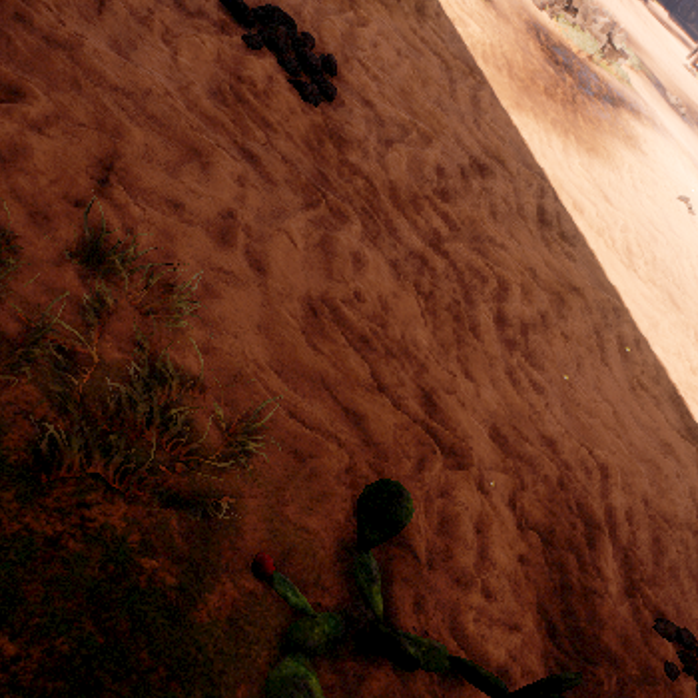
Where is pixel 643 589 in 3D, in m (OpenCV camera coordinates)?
(1.44, 1.17, 2.84)

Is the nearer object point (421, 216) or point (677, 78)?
point (421, 216)

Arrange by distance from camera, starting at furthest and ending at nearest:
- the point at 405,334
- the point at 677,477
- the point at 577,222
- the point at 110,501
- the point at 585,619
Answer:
the point at 577,222 → the point at 677,477 → the point at 405,334 → the point at 585,619 → the point at 110,501

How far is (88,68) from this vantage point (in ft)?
8.99

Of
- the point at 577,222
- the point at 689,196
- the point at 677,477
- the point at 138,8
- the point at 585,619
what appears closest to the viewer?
the point at 585,619

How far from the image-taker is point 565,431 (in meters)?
3.47

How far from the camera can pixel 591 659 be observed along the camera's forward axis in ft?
7.28

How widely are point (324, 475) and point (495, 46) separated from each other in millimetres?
7105

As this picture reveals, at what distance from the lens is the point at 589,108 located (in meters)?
8.71

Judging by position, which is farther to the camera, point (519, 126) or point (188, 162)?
point (519, 126)

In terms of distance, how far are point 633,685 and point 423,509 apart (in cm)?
118

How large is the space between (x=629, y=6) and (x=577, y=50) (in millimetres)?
11963

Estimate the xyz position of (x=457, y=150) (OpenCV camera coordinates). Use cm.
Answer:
(86, -148, 517)

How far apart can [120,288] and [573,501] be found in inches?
85.4

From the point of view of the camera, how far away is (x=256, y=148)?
123 inches

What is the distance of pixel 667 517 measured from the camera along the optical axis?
3497 mm

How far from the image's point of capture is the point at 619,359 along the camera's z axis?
4468 millimetres

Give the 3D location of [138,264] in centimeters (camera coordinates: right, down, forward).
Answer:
(-66, -25, 222)

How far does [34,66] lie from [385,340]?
1.58 m

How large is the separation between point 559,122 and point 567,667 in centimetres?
665

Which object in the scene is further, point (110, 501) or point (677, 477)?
point (677, 477)

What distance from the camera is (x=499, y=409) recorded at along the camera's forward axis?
3037 millimetres

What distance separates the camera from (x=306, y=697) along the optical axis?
1295 mm
